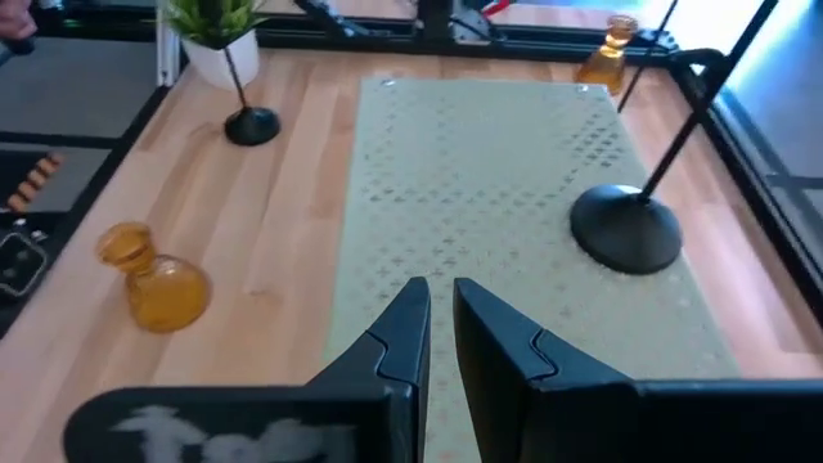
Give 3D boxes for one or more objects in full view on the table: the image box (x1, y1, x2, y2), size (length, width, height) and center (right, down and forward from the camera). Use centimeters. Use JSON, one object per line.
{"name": "amber glass vase", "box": [96, 222, 210, 333], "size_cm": [5.6, 5.0, 8.9], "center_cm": [-20.8, 4.2, 34.0]}

